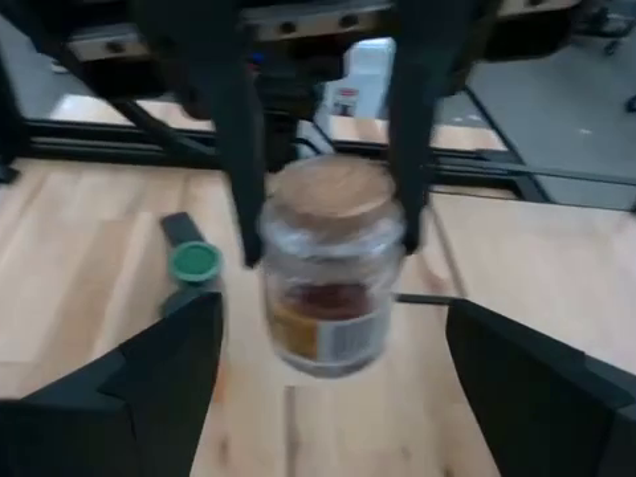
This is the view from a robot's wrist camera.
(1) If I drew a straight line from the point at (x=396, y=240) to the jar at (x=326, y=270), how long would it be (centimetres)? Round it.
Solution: Roughly 2 centimetres.
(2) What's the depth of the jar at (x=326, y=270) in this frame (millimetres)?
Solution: Roughly 109 millimetres.
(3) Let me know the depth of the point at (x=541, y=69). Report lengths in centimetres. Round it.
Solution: Roughly 335 centimetres.
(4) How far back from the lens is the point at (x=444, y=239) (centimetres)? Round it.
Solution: Roughly 36 centimetres.
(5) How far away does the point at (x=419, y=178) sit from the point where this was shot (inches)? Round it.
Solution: Roughly 5 inches.
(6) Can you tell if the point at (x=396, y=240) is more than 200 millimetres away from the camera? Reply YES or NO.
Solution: NO.
